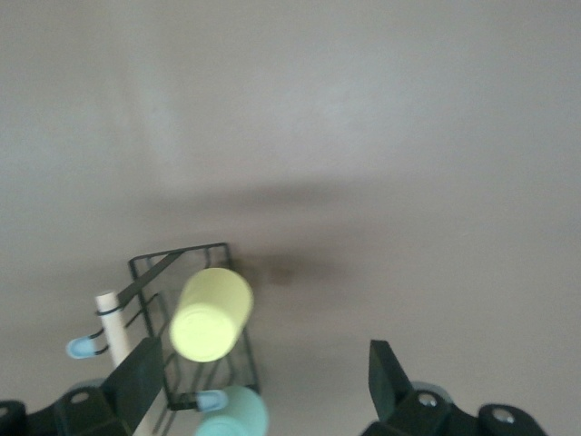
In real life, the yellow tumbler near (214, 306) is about 9.4 cm long.
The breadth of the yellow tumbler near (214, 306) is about 6.3 cm.
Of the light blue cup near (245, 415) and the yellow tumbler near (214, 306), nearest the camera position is the yellow tumbler.
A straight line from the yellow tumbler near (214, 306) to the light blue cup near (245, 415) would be 15.8 cm long.
